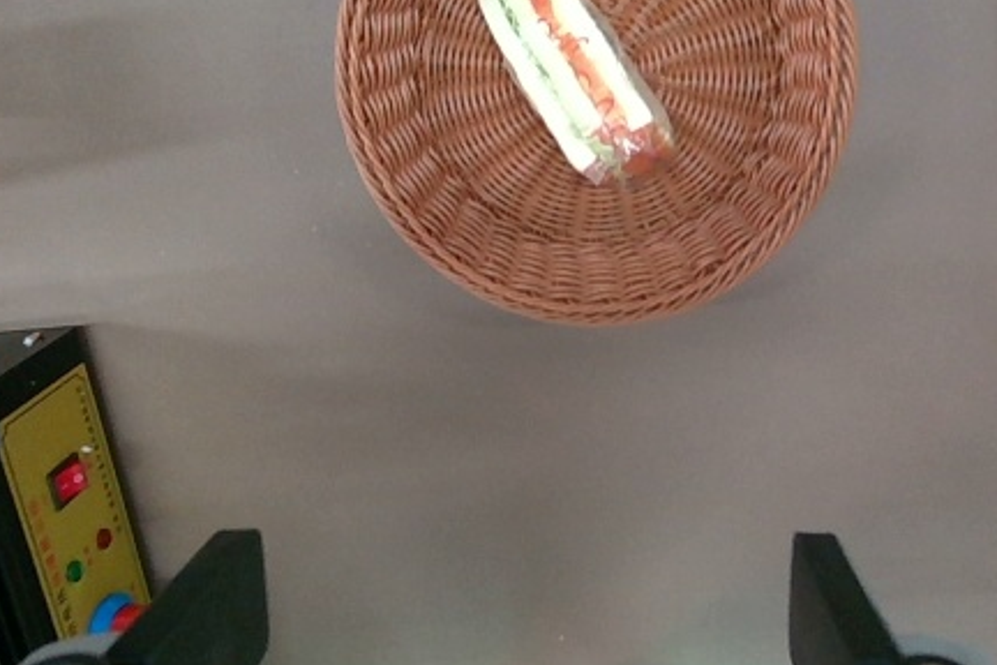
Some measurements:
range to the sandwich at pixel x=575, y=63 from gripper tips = 13 in
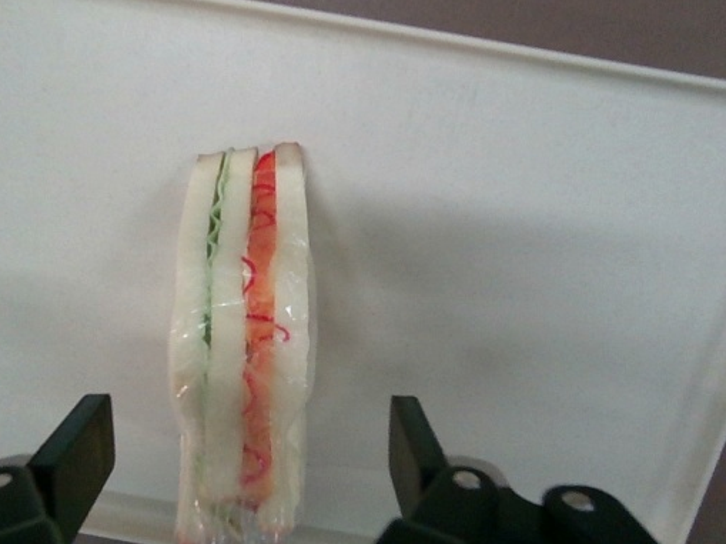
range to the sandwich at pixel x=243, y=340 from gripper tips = 1 in
